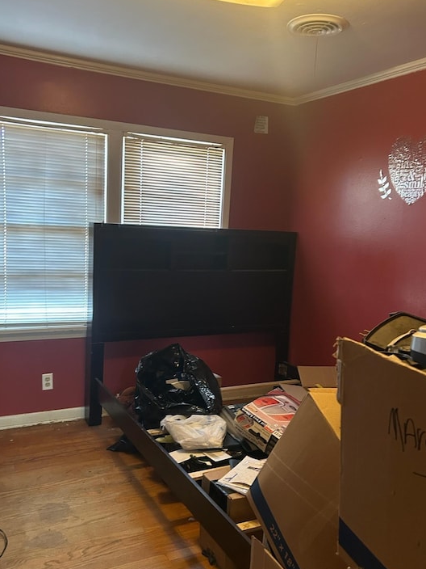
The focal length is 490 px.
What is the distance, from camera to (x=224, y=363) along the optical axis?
4065 millimetres

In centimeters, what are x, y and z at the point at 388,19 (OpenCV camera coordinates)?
(85, -128, 240)

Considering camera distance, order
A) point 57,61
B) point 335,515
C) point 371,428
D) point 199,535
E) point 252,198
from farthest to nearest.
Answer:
point 252,198 → point 57,61 → point 199,535 → point 335,515 → point 371,428

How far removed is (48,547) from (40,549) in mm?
31

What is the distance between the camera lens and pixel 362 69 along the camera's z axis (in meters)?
3.16

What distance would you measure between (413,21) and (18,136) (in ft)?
7.86

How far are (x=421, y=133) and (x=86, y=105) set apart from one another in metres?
2.17

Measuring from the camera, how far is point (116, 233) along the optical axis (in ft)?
11.0

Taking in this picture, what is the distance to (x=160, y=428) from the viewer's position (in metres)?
2.85

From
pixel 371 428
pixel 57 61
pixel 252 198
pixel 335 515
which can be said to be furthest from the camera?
pixel 252 198

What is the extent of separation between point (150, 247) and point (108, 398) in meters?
1.12

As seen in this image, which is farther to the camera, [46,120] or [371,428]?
[46,120]

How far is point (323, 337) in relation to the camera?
3822 mm

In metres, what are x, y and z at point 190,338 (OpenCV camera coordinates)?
(-0.18, 0.43, 3.90)

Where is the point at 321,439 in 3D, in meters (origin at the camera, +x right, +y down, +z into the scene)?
(0.28, 0.40, 1.26)

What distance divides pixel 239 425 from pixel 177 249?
1448mm

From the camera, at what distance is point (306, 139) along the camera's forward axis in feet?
12.9

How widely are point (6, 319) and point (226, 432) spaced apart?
66.0 inches

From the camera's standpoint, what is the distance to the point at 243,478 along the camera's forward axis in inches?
84.2

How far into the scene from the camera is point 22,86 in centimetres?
315

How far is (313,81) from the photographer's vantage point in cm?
349

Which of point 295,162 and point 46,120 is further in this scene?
point 295,162

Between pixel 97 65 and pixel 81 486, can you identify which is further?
pixel 97 65
